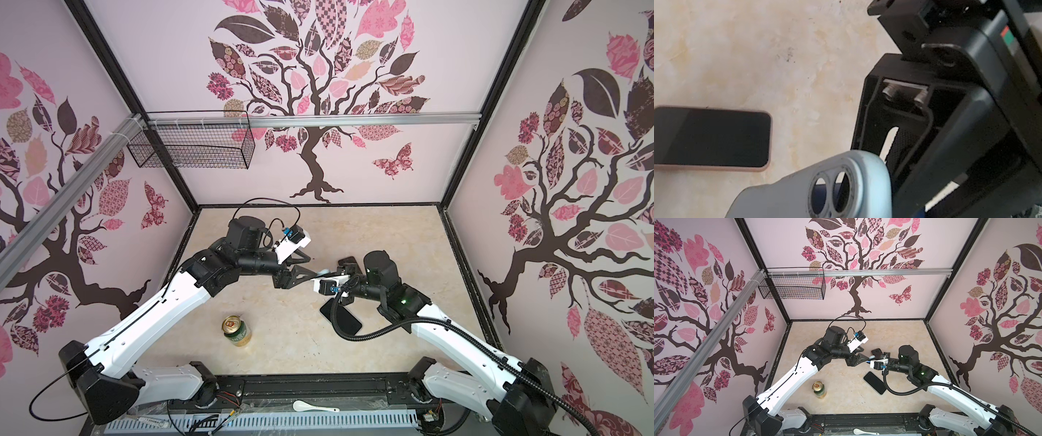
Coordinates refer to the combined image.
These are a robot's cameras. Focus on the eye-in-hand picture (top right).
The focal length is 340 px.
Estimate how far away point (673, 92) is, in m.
0.446
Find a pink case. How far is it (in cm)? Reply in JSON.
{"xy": [705, 137], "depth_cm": 40.9}
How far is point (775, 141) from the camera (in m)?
0.430
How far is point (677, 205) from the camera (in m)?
0.375
